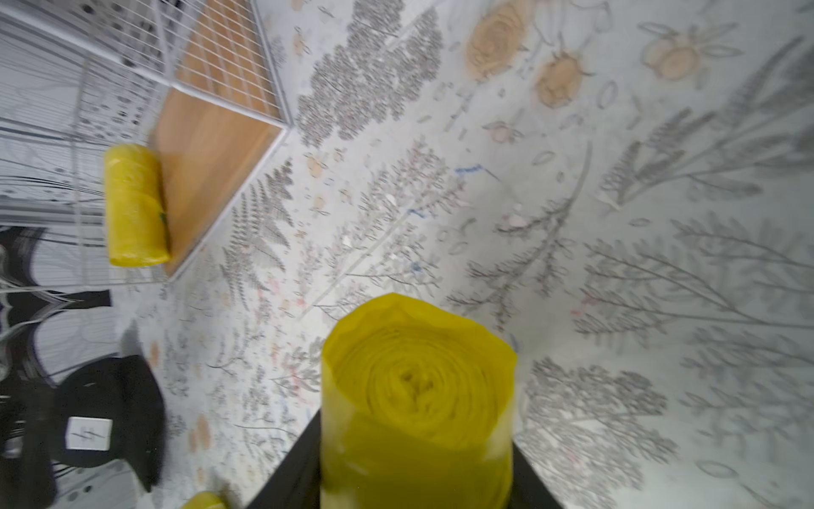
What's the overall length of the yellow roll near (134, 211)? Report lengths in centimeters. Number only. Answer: 14.4
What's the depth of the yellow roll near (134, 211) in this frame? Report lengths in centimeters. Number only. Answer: 33.9
